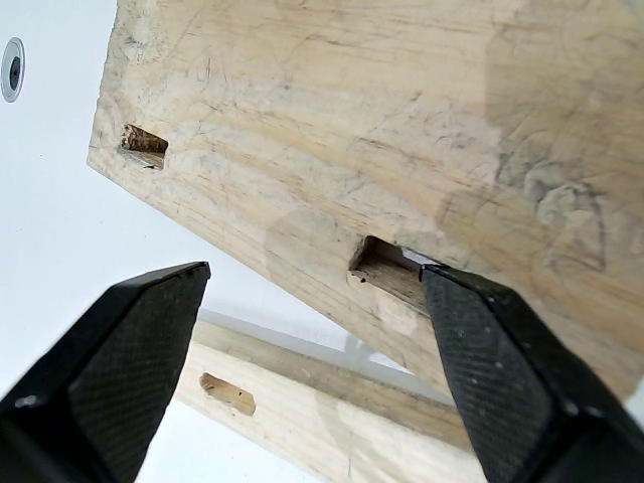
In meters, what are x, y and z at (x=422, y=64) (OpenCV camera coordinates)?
(0.031, -0.060, 0.095)

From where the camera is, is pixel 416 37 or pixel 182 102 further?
pixel 182 102

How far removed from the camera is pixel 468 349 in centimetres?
7.1

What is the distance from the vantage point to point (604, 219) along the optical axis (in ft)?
0.246

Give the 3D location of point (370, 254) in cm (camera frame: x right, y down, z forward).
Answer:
(1.7, -0.1, 10.9)

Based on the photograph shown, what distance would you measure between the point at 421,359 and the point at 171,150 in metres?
0.135

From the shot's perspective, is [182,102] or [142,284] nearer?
[142,284]

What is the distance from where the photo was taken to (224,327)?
15.5 cm

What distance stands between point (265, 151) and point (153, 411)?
91mm

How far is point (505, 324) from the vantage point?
6.0 centimetres

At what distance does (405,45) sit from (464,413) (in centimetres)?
10.8

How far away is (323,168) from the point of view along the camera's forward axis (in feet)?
0.350

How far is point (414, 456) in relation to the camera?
0.353ft

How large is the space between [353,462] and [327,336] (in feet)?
0.158

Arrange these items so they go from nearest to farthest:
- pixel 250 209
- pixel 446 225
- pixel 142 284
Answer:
pixel 142 284
pixel 446 225
pixel 250 209

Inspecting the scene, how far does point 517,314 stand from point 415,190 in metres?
0.047

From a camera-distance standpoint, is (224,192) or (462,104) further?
(224,192)

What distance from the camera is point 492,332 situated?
0.205ft

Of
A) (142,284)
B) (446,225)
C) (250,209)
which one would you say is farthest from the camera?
(250,209)

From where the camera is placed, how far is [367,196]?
0.330ft

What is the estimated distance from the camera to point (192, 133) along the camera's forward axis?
0.131 metres

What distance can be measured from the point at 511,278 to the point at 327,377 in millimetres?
80

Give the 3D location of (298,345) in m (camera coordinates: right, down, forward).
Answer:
(-0.011, 0.040, 0.137)
